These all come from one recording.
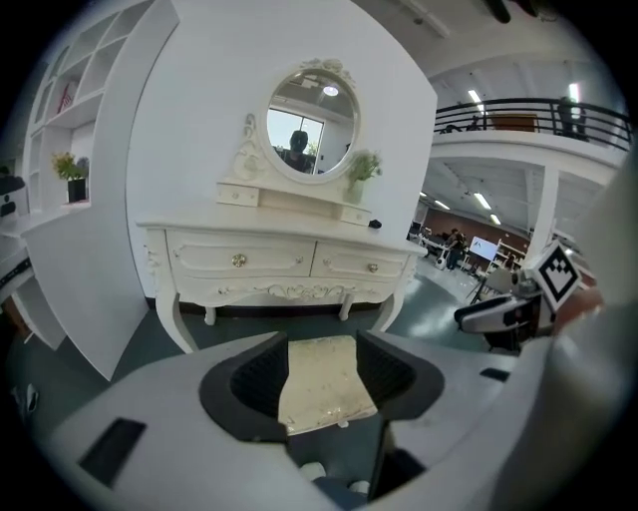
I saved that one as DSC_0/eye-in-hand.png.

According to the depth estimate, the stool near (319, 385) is three hundred fourteen millimetres from the camera.
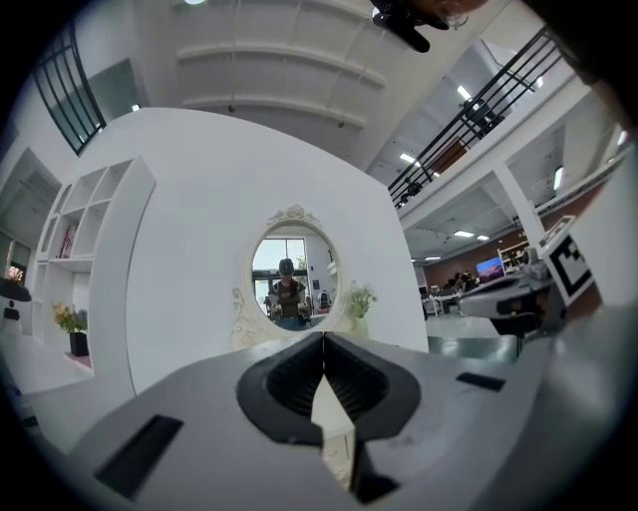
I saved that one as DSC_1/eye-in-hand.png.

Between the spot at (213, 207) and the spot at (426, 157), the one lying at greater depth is the spot at (426, 157).
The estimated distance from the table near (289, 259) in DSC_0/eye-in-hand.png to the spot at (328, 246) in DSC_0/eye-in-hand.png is one hundred sixteen millimetres.
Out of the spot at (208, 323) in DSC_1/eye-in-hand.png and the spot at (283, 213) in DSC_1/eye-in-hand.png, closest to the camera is the spot at (208, 323) in DSC_1/eye-in-hand.png.
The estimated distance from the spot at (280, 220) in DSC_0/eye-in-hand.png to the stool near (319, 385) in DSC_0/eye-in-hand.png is four hundred sixty-three millimetres.
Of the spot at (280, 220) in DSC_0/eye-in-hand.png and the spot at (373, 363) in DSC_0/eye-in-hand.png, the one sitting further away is the spot at (280, 220) in DSC_0/eye-in-hand.png.
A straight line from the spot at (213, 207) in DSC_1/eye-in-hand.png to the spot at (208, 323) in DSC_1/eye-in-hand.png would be five hundred seventy-five millimetres long.
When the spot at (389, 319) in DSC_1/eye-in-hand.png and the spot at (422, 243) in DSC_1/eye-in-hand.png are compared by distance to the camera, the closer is the spot at (389, 319) in DSC_1/eye-in-hand.png.
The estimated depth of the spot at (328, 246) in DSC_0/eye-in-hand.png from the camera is four hundred thirty millimetres.
